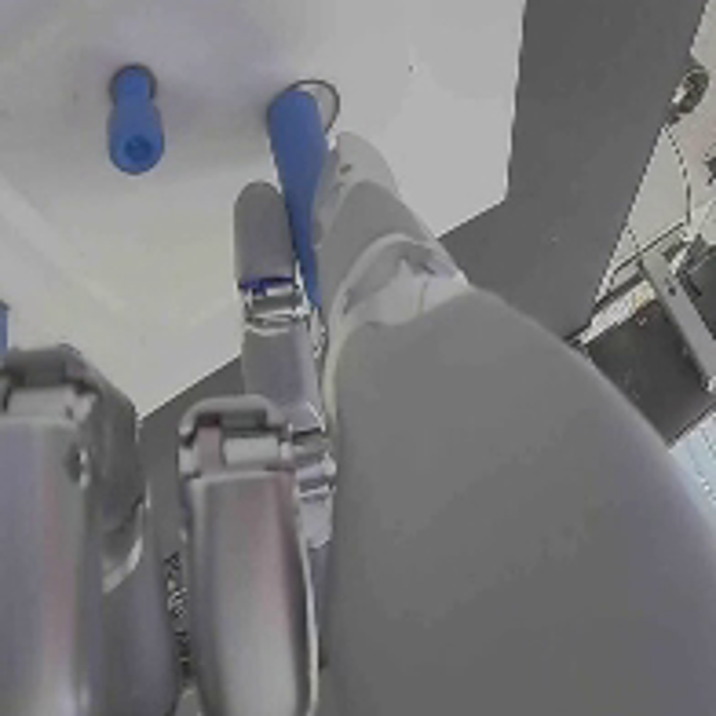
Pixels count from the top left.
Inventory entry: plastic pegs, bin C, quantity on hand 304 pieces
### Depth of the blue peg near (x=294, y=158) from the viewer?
approximately 0.132 meters

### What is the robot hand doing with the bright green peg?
The peg at the robot's fingers is blue, not green.

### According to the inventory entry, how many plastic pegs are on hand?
304 pieces

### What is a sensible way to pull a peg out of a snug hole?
Grip firmly and pull straight out

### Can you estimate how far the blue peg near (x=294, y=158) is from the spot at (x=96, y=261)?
approximately 0.075 meters

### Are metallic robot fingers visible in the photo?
Yes, metallic robot fingers are visible.

